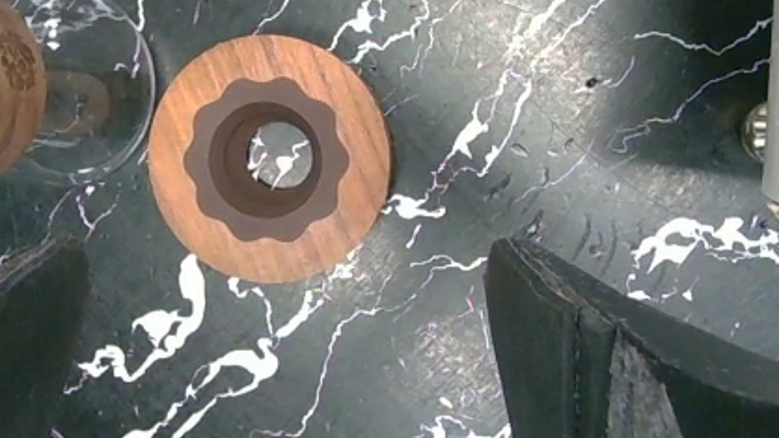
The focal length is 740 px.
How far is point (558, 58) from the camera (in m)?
0.295
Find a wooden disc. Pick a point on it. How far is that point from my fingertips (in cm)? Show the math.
Where the fingertips would meet: at (285, 250), depth ≈ 14.9 cm
Wooden disc: at (256, 62), depth ≈ 29.1 cm
Ahead = object depth - fingertip depth = 29.1 - 14.9 = 14.2 cm
Right of the fingertips ≈ -1.9 cm
Down from the fingertips ≈ -5.8 cm
Straight-line distance = √(ahead² + right² + down²) = √(14.2² + (-1.9)² + (-5.8)²) = 15.5 cm
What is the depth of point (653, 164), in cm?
29.2
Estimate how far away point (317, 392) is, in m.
0.328
